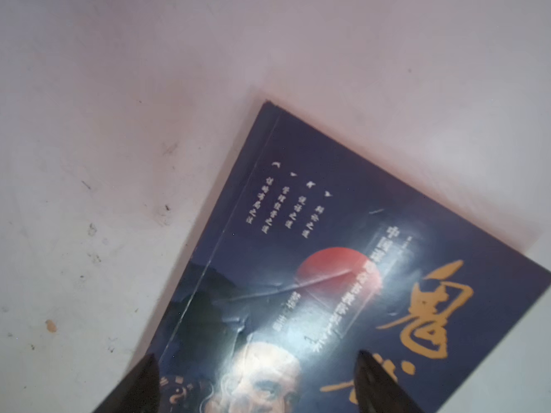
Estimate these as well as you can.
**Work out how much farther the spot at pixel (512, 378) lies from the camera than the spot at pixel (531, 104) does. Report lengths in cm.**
Approx. 3.8cm.

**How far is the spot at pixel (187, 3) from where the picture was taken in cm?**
Approx. 11.6cm.

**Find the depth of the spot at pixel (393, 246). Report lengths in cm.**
Approx. 13.6cm.

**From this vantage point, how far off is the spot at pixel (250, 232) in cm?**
Approx. 13.7cm.

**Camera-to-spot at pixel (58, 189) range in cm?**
Approx. 13.4cm.

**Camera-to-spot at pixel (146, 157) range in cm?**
Approx. 13.2cm.

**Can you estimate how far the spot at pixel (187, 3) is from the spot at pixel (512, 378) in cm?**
Approx. 24.7cm.

